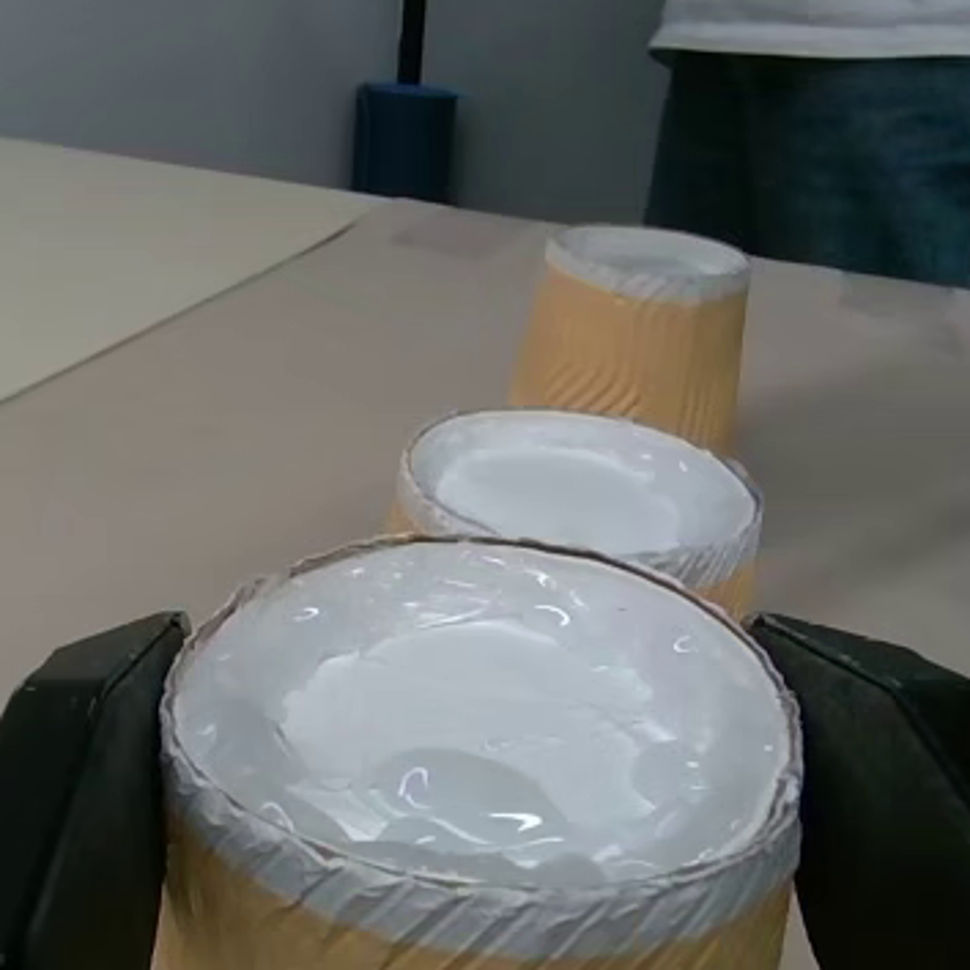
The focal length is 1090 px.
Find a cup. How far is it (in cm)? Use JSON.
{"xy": [489, 774], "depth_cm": 8.3}
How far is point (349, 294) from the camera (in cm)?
51.0
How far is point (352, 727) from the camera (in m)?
0.089
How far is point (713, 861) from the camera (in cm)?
7.4
